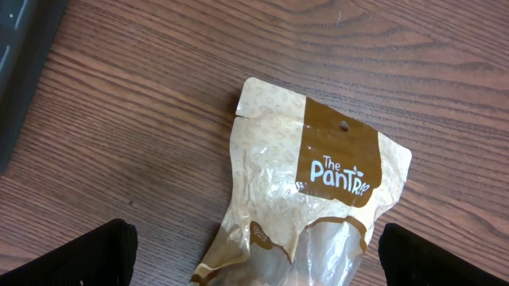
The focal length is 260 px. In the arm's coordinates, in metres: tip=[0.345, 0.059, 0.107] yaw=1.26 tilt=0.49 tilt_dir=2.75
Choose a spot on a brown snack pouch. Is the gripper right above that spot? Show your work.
Brown snack pouch: pixel (320, 168)
Spot straight below the gripper: (248, 201)
Gap right in the image ≈ 0.044 m
Gap up in the image ≈ 0.021 m
Image right, in the arm's axes = (cos(yaw), sin(yaw)) = (cos(1.26), sin(1.26)) = (0.306, 0.952)
Image up, in the arm's axes = (-sin(yaw), cos(yaw)) = (-0.952, 0.306)
Move = gap right · image right + gap up · image up = 0.044 · (0.306, 0.952) + 0.021 · (-0.952, 0.306) = (-0.007, 0.048) m
Goal = tip + move = (0.345, 0.059) + (-0.007, 0.048) = (0.338, 0.107) m
Length of the move = √((-0.007)² + 0.048²) = 0.049 m
Lined up (within 0.02 m)? 0.049 ≥ 0.02, so no
